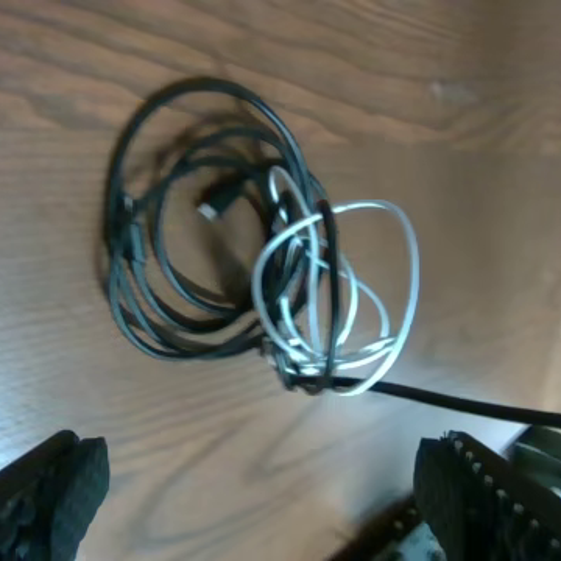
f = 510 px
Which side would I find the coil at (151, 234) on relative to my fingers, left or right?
left

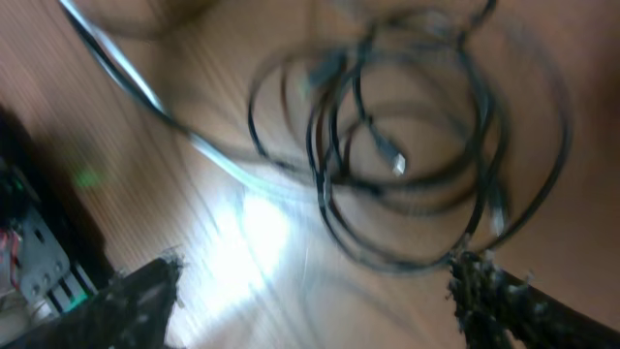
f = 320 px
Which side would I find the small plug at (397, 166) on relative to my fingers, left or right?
right

